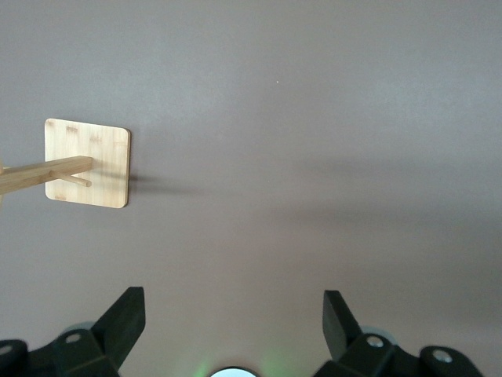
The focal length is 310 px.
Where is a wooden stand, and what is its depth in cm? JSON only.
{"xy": [88, 151], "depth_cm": 59.1}
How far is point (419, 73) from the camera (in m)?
0.569
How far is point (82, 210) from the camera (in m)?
0.625
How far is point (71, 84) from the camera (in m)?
0.573
